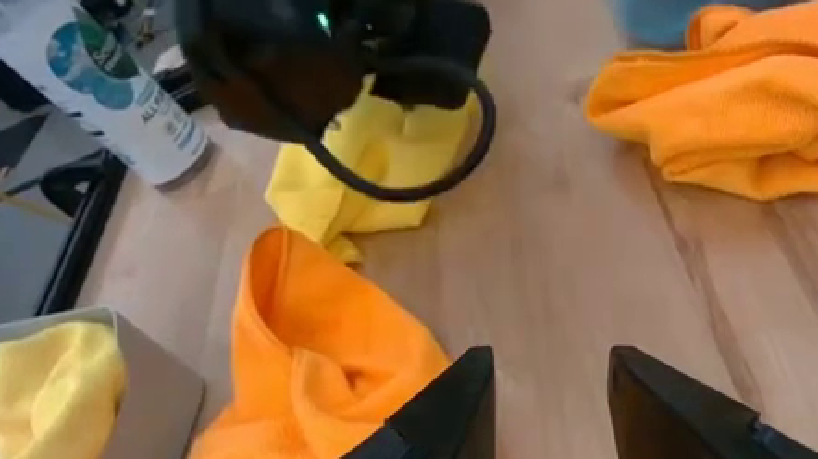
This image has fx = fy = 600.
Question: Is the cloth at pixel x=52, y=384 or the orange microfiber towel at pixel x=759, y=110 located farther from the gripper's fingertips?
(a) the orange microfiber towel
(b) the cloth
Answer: (b) the cloth

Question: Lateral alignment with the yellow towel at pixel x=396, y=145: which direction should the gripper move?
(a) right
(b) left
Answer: (b) left

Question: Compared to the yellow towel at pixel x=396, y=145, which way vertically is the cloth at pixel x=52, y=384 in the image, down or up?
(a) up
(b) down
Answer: (b) down

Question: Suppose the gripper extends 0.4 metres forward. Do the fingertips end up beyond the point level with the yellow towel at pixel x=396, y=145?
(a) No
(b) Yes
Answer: (b) Yes

